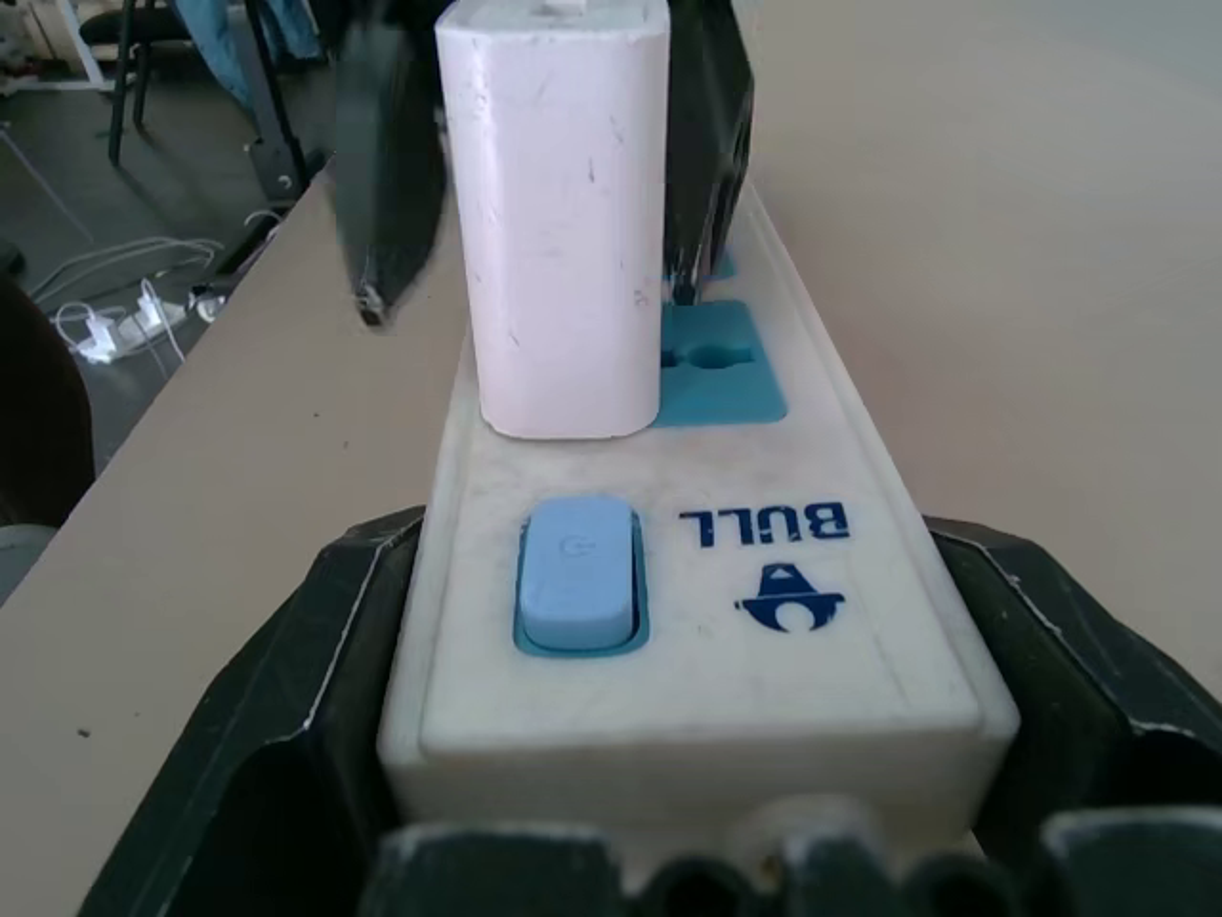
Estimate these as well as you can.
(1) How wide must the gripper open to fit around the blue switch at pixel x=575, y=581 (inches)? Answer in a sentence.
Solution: To fit around the blue switch at pixel x=575, y=581, the fingers should spread 0.4 inches.
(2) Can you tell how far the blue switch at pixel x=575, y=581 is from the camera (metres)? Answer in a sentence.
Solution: The z-distance from the camera to the blue switch at pixel x=575, y=581 is 0.071 metres.
